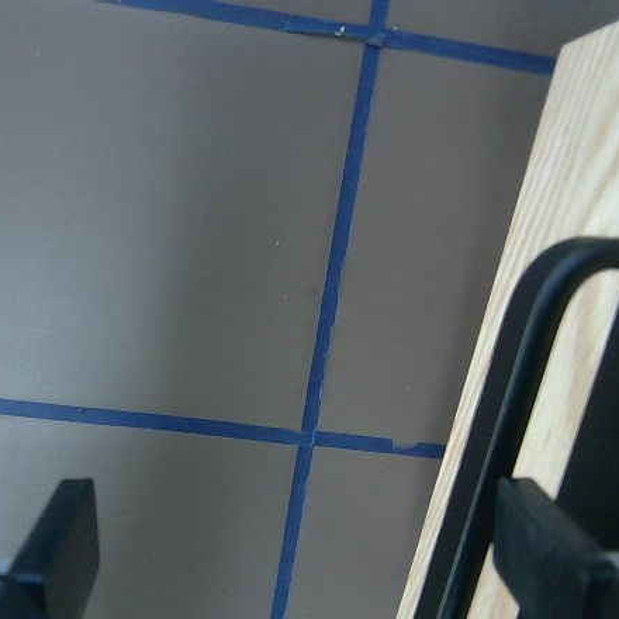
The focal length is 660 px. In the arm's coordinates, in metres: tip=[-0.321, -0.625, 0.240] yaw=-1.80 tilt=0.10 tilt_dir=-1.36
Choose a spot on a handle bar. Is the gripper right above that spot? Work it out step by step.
Handle bar: at (515, 366)
Spot straight below the gripper: (238, 334)
Gap right in the image ≈ 0.044 m
Gap up in the image ≈ 0.035 m (as if seen from straight overhead; perspective puts the point's pixel below the landing spot)
Image right, in the arm's axes = (cos(yaw), sin(yaw)) = (cos(-1.80), sin(-1.80)) = (-0.227, -0.974)
Image up, in the arm's axes = (-sin(yaw), cos(yaw)) = (0.974, -0.227)
Move = gap right × image right + gap up × image up = 0.044 × (-0.227, -0.974) + 0.035 × (0.974, -0.227) = (0.024, -0.051) m
Target = tip + move = (-0.321, -0.625) + (0.024, -0.051) = (-0.297, -0.676) m
Length of the move = √(0.024² + (-0.051)²) = 0.056 m
Lined up (within 0.02 m)? 0.056 ≥ 0.02, so no
